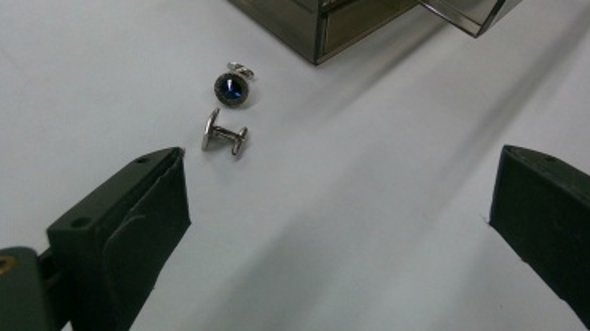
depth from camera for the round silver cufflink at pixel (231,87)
It's 18.1 centimeters away.
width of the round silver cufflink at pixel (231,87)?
Best guess: 1.7 centimeters.
